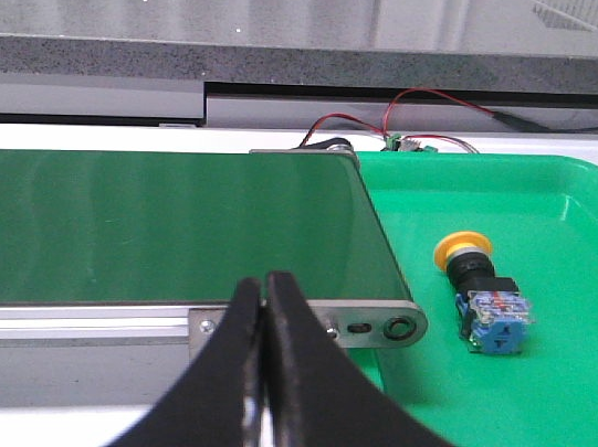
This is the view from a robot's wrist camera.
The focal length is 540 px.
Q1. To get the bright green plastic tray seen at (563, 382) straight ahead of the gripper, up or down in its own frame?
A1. Down

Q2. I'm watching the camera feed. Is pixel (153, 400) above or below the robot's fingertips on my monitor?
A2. Below

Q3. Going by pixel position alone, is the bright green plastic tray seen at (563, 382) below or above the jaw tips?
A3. Below

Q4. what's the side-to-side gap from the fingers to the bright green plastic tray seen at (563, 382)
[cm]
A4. Right 16.3 cm

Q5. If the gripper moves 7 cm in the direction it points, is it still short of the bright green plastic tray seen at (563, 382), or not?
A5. Yes

